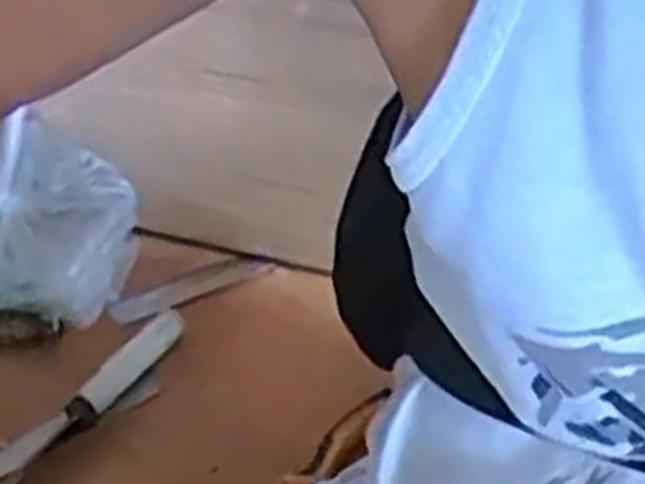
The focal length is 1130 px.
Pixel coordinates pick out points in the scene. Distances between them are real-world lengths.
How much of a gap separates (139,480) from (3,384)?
12.3 centimetres

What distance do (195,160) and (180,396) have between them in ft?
0.55

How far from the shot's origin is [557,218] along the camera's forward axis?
21.9cm

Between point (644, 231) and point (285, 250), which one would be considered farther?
point (285, 250)

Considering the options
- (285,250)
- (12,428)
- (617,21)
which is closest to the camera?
(617,21)

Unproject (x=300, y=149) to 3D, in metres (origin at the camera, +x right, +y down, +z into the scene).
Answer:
(-0.016, -0.062, 0.769)

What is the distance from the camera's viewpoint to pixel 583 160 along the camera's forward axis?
0.21m

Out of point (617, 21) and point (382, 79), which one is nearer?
point (617, 21)

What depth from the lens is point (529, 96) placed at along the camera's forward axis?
210mm

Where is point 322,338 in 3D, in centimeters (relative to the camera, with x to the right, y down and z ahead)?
(-0.1, 6.3, 73.9)

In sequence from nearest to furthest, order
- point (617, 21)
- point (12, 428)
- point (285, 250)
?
point (617, 21)
point (12, 428)
point (285, 250)

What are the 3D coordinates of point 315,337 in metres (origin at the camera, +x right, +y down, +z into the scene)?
(-0.005, 0.062, 0.740)

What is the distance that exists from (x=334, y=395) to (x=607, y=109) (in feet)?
1.70

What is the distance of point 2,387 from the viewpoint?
728 mm

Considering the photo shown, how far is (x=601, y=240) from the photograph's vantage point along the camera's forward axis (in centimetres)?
21.8

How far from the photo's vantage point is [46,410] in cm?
73.3

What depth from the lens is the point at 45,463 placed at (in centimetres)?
68.1

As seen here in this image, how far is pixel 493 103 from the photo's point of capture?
21.3cm

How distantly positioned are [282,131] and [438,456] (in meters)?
0.42

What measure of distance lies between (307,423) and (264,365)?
5.5 centimetres

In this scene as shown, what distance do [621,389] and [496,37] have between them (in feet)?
0.25

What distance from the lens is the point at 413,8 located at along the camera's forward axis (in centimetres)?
22.3
